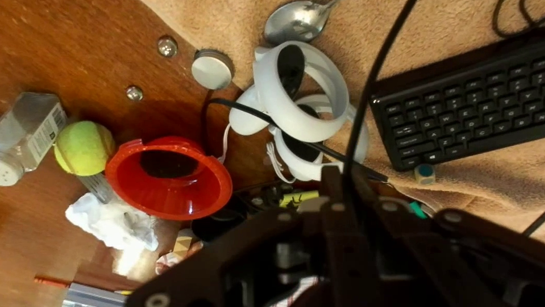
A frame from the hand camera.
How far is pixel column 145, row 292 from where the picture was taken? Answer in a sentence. I'd say 8.8 cm.
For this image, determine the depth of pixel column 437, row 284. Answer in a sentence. It's 8.5 cm away.
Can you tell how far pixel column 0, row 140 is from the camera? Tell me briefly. Depth: 37.4 cm.
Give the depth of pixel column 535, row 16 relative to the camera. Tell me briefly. 33.2 cm, roughly.
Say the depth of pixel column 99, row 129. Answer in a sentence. I'd say 43.3 cm.
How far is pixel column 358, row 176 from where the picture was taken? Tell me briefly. Estimated at 15.2 cm.
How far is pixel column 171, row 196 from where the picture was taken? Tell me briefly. Estimated at 50.3 cm.
